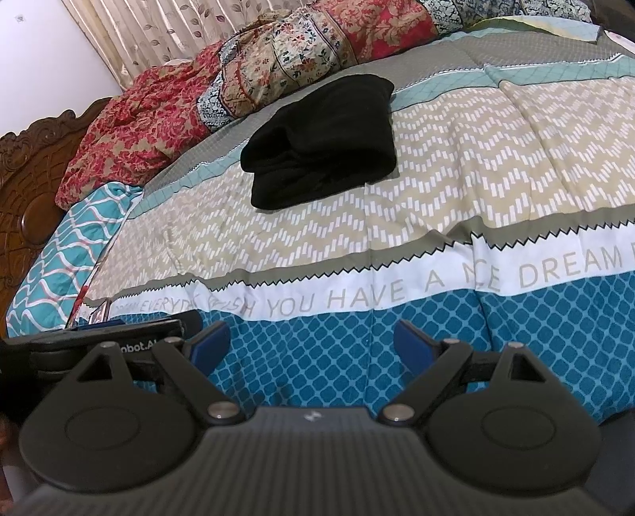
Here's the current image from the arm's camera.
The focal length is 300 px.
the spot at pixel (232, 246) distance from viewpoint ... 14.0 inches
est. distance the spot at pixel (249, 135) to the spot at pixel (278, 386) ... 20.5 inches
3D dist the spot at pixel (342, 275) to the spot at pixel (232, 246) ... 6.5 inches
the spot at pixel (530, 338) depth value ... 5.6 inches
